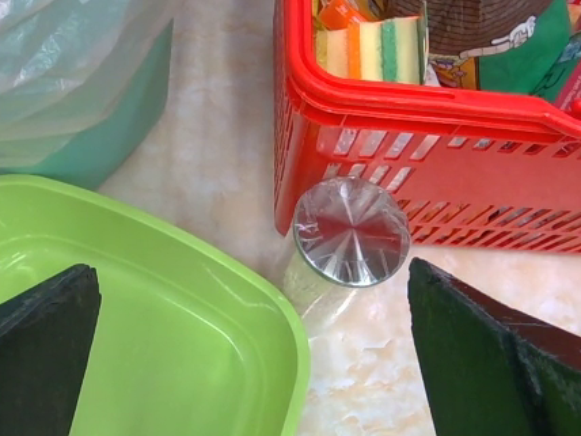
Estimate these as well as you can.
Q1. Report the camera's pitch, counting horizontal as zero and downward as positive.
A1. about 62°

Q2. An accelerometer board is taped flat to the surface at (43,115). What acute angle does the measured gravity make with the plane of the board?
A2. about 15°

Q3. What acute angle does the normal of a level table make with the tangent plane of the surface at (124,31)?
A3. about 9°

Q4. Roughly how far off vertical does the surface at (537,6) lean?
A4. about 25°

